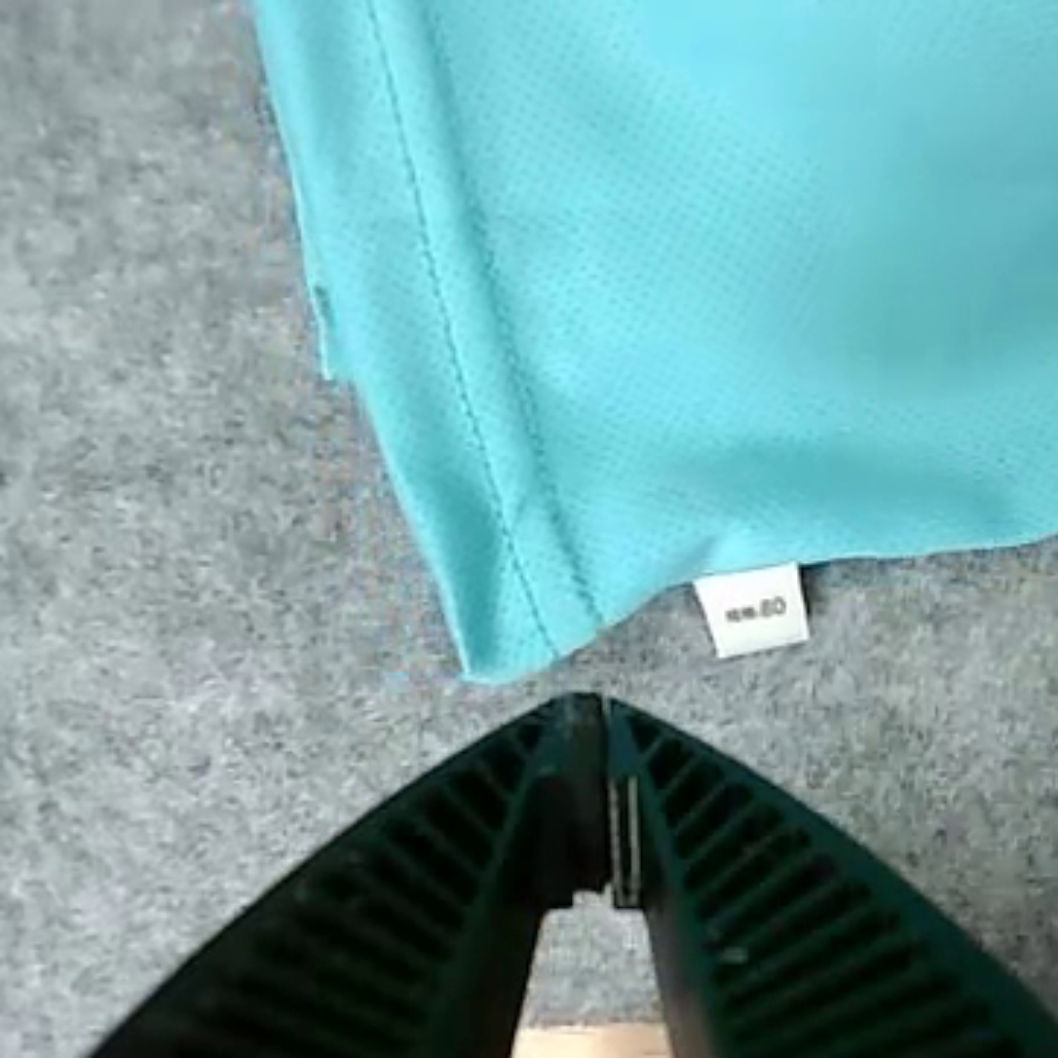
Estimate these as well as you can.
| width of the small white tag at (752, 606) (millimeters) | 14 |
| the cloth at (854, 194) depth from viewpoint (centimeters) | 17 |
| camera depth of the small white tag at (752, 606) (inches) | 8 |
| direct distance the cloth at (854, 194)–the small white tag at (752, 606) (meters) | 0.06 |
